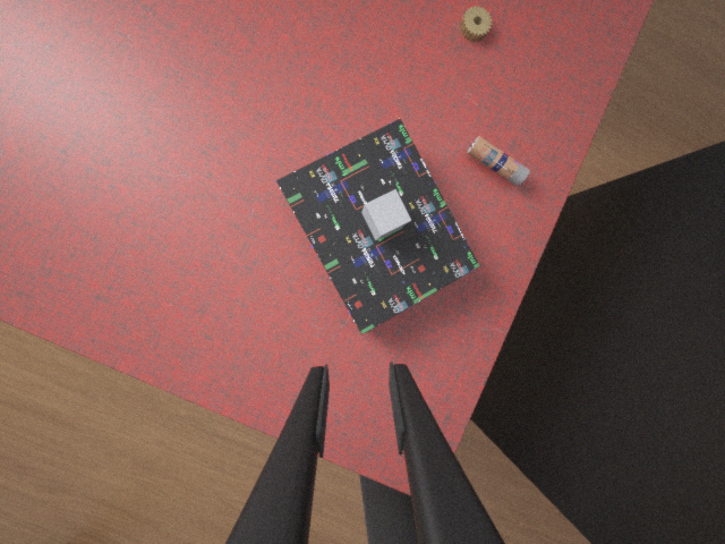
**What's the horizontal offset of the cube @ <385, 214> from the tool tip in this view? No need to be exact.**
3 centimeters to the right

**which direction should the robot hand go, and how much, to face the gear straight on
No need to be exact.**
14 centimeters to the right, 20 centimeters up

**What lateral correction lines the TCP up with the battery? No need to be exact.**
16 centimeters to the right

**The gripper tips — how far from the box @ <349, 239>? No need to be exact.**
about 17 centimeters

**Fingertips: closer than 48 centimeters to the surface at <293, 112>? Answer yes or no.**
yes

